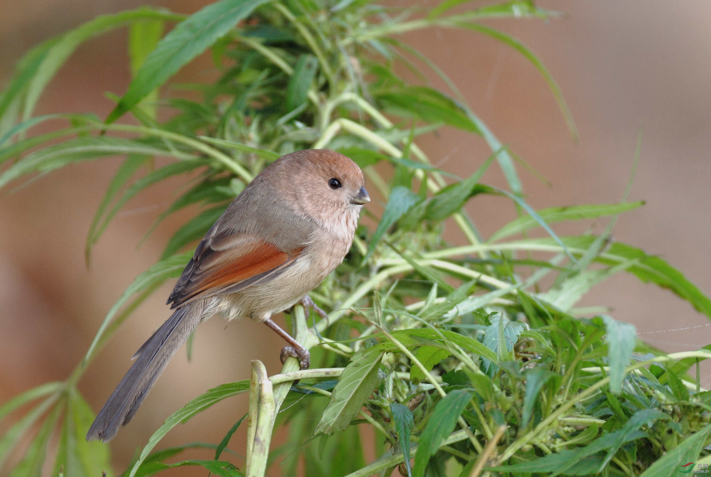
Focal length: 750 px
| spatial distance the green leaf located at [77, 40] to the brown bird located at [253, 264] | 4 in |
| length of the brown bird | 4 in |
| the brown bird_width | 2 in |
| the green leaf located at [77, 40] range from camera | 10 in |
